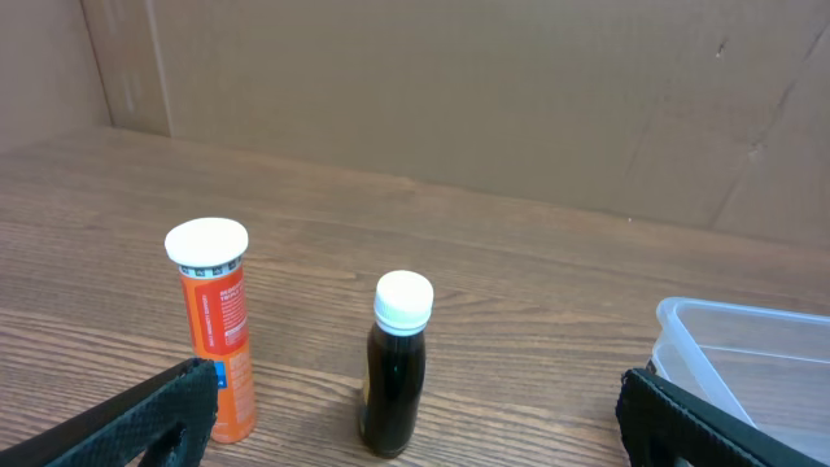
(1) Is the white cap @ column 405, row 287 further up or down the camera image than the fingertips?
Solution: In the camera image, the white cap @ column 405, row 287 appears further up.
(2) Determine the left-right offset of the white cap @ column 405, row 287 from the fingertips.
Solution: Seen from the wrist camera, the white cap @ column 405, row 287 is offset from the fingertips by 0.5 centimetres to the left.
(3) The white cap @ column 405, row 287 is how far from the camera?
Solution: The camera depth at the white cap @ column 405, row 287 is 21.4 centimetres.
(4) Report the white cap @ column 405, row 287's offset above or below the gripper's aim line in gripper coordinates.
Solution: In the end effector's frame, the vertical correction needed to align with the white cap @ column 405, row 287 is 4.6 centimetres down.
